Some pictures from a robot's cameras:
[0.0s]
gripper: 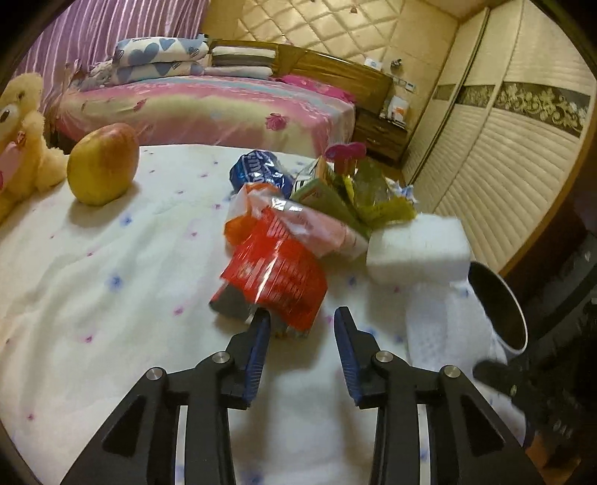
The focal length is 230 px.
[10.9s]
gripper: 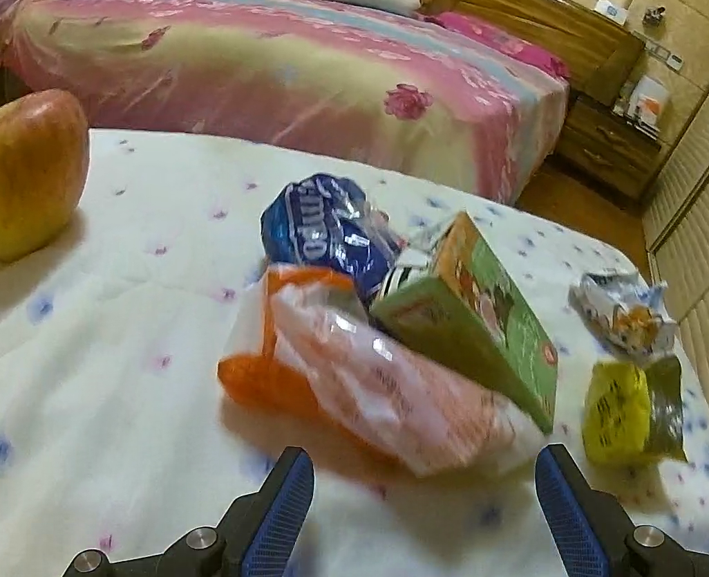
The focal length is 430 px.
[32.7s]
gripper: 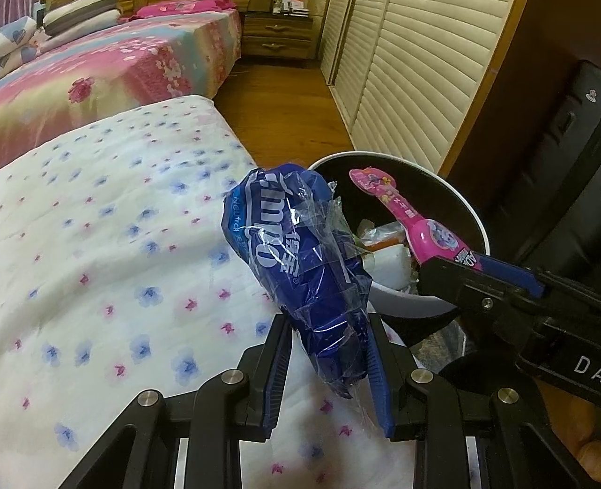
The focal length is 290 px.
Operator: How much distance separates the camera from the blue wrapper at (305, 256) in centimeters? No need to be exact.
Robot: 10 centimetres
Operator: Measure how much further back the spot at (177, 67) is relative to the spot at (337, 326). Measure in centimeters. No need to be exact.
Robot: 57 centimetres
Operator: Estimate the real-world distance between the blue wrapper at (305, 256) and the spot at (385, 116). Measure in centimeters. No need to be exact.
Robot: 105 centimetres
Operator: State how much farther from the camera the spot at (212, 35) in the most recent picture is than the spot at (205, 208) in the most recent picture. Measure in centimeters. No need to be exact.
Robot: 78 centimetres
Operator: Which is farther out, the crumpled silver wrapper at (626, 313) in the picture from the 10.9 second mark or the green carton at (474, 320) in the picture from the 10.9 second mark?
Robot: the crumpled silver wrapper
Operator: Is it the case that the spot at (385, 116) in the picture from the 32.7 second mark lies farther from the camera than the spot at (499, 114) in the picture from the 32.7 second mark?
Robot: yes
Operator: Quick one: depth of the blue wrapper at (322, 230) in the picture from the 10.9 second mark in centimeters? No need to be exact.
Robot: 20 centimetres
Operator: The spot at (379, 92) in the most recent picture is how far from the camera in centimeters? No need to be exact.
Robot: 105 centimetres
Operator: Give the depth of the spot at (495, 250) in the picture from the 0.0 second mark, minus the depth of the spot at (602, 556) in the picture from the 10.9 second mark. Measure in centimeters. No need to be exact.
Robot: 56 centimetres
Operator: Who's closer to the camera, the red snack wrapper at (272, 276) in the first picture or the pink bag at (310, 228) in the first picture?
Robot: the red snack wrapper
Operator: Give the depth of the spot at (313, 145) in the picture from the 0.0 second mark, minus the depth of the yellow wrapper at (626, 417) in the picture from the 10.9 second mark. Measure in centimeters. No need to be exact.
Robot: 45 centimetres
